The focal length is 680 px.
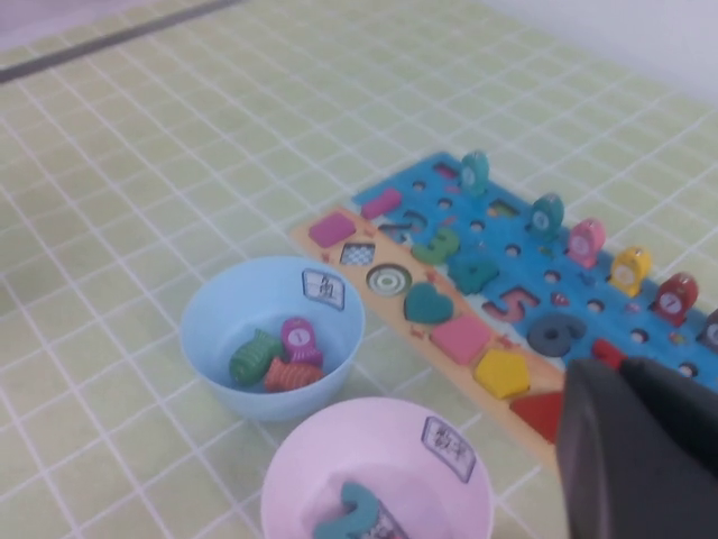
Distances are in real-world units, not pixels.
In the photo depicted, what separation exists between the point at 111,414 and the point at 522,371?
0.272 m

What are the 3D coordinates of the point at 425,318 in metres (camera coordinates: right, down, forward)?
(0.055, 0.030, 0.490)

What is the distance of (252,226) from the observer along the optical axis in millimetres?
578

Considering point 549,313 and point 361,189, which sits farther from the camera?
point 361,189

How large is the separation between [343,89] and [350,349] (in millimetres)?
377

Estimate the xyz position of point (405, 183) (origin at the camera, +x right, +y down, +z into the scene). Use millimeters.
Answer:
(50, -85, 608)

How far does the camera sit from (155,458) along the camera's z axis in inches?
16.68

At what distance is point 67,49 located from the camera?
2.691ft

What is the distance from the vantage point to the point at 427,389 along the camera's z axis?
1.491 ft

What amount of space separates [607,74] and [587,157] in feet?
0.516

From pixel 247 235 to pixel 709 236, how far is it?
1.236 feet

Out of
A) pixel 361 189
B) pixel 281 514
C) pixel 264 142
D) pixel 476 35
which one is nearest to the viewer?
pixel 281 514

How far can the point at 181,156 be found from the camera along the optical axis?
65.5 cm

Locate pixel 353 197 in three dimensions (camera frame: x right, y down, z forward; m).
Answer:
(0.003, -0.072, 0.601)

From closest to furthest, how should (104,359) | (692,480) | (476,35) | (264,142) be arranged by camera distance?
1. (692,480)
2. (104,359)
3. (264,142)
4. (476,35)

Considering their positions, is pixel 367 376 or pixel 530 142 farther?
pixel 530 142

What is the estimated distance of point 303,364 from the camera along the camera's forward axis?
451mm

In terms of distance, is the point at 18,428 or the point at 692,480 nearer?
the point at 692,480

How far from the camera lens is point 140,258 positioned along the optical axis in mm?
554

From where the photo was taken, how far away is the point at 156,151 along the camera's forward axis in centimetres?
66.3

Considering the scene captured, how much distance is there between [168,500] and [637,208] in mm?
435

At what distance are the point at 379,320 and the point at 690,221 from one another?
0.914ft

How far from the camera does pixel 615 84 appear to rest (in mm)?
718
